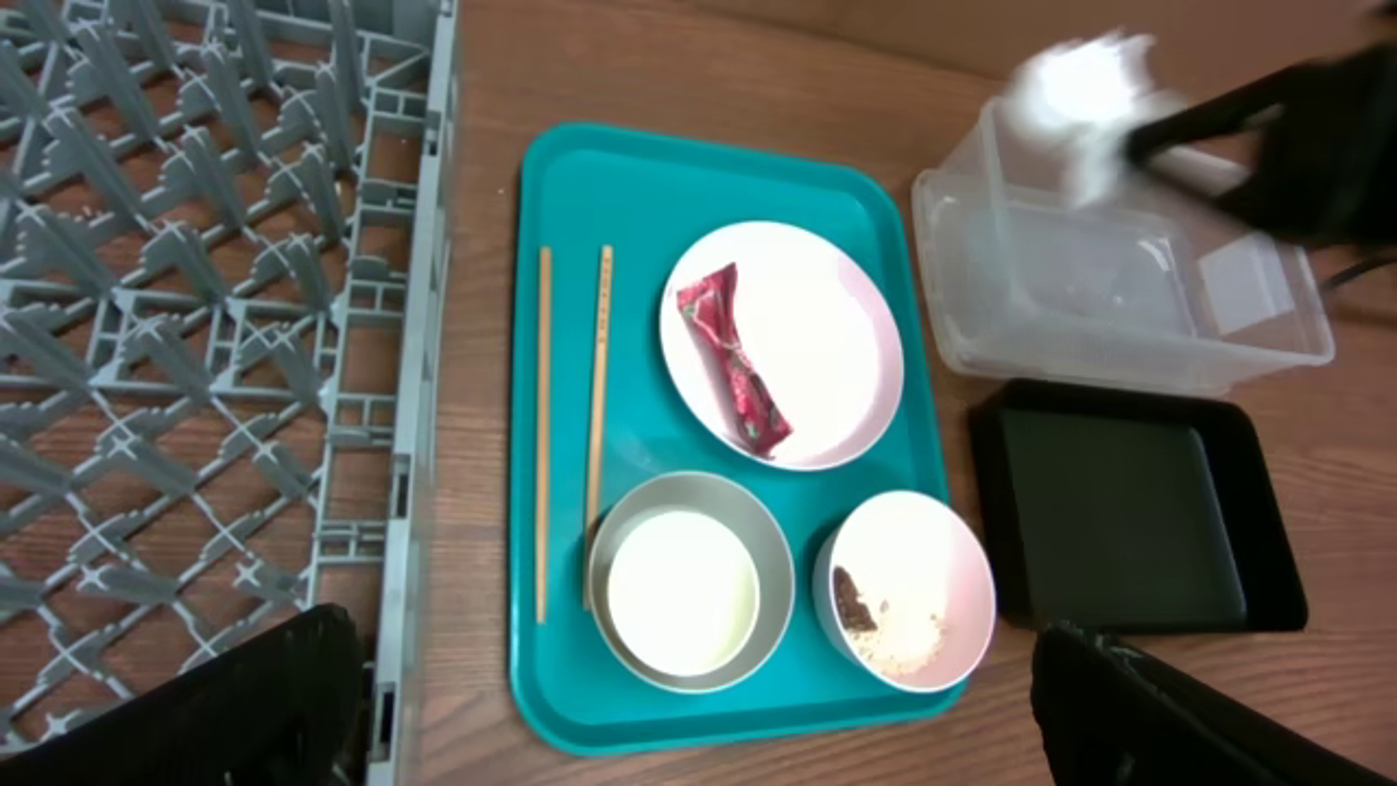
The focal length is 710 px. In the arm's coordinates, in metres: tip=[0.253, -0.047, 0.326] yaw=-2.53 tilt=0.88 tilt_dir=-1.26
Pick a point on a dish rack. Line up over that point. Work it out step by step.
Dish rack: at (225, 241)
Going straight down, the gripper lands at: (493, 659)
Offset right in the picture ≈ -0.177 m
Offset up in the picture ≈ 0.226 m
Picture right, in the arm's axes = (cos(yaw), sin(yaw)) = (cos(-2.53), sin(-2.53)) = (-0.819, -0.574)
Picture up, in the arm's axes = (-sin(yaw), cos(yaw)) = (0.574, -0.819)
Move = offset right × picture right + offset up × picture up = -0.177 × (-0.819, -0.574) + 0.226 × (0.574, -0.819) = (0.275, -0.083) m
Goal = tip + move = (0.253, -0.047) + (0.275, -0.083) = (0.528, -0.130) m
Distance to move = √(0.275² + (-0.083)²) = 0.287 m
Lined up to begin with (within 0.02 m)? 0.287 ≥ 0.02, so no
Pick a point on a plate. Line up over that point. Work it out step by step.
Plate: at (817, 328)
Going straight down, the gripper lands at: (493, 659)
Offset right in the picture ≈ 0.207 m
Offset up in the picture ≈ 0.232 m
Picture right, in the arm's axes = (cos(yaw), sin(yaw)) = (cos(-2.53), sin(-2.53)) = (-0.819, -0.574)
Picture up, in the arm's axes = (-sin(yaw), cos(yaw)) = (0.574, -0.819)
Move = offset right × picture right + offset up × picture up = 0.207 × (-0.819, -0.574) + 0.232 × (0.574, -0.819) = (-0.036, -0.309) m
Goal = tip + move = (0.253, -0.047) + (-0.036, -0.309) = (0.217, -0.356) m
Distance to move = √((-0.036)² + (-0.309)²) = 0.311 m
Lined up to begin with (within 0.02 m)? 0.311 ≥ 0.02, so no
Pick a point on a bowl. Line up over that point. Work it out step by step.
Bowl: at (904, 546)
Going straight down, the gripper lands at: (493, 659)
Offset right in the picture ≈ 0.264 m
Offset up in the picture ≈ 0.075 m
Picture right, in the arm's axes = (cos(yaw), sin(yaw)) = (cos(-2.53), sin(-2.53)) = (-0.819, -0.574)
Picture up, in the arm's axes = (-sin(yaw), cos(yaw)) = (0.574, -0.819)
Move = offset right × picture right + offset up × picture up = 0.264 × (-0.819, -0.574) + 0.075 × (0.574, -0.819) = (-0.173, -0.213) m
Goal = tip + move = (0.253, -0.047) + (-0.173, -0.213) = (0.080, -0.260) m
Distance to move = √((-0.173)² + (-0.213)²) = 0.274 m
Lined up to begin with (within 0.02 m)? 0.274 ≥ 0.02, so no
